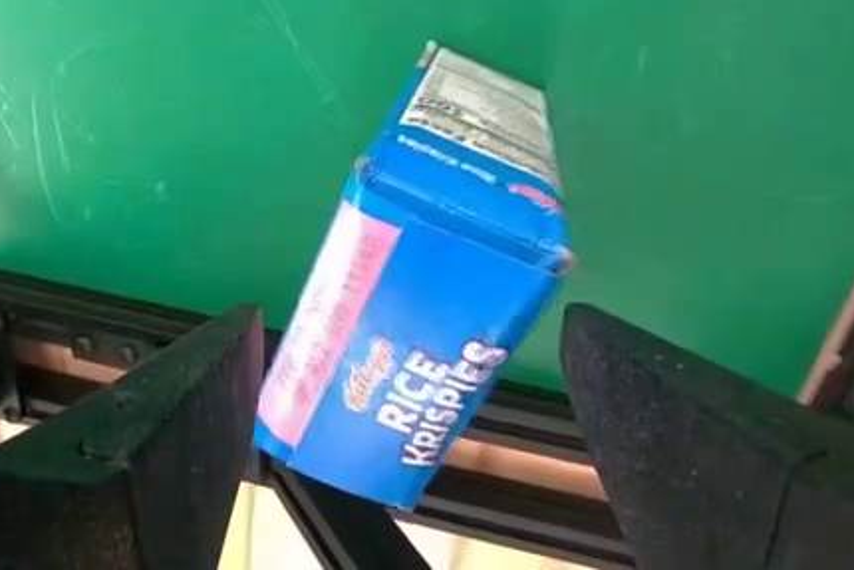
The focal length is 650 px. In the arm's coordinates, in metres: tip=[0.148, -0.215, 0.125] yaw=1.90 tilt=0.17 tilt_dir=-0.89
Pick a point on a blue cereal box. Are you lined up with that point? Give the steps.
Blue cereal box: at (439, 265)
Where the gripper would land: (414, 330)
Gap right in the picture ≈ 0.004 m
Gap up in the picture ≈ 0.015 m
Picture right, in the arm's axes = (cos(yaw), sin(yaw)) = (cos(1.90), sin(1.90)) = (-0.323, 0.946)
Picture up, in the arm's axes = (-sin(yaw), cos(yaw)) = (-0.946, -0.323)
Move = gap right · picture right + gap up · picture up = 0.004 · (-0.323, 0.946) + 0.015 · (-0.946, -0.323) = (-0.015, -0.001) m
New position = tip + move = (0.148, -0.215) + (-0.015, -0.001) = (0.133, -0.216) m
Length of the move = √((-0.015)² + (-0.001)²) = 0.015 m
Lined up (within 0.02 m)? 0.015 < 0.02, so yes
